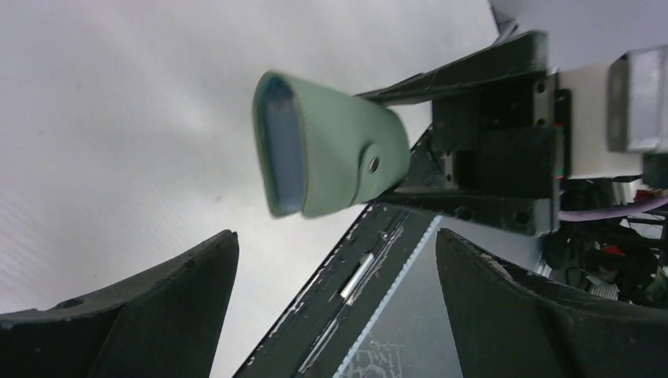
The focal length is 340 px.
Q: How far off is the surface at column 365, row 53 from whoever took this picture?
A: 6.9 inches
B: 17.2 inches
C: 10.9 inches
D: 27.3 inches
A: B: 17.2 inches
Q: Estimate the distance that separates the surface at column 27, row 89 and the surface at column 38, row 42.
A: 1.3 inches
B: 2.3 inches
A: A: 1.3 inches
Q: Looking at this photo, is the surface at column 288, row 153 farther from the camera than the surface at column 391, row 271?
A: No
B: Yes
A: A: No
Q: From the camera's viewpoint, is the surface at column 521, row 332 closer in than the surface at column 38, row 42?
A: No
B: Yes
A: B: Yes
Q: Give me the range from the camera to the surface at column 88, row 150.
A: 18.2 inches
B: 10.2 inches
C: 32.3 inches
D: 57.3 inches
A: B: 10.2 inches
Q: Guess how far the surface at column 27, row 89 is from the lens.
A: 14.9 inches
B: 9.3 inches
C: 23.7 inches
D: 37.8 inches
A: B: 9.3 inches
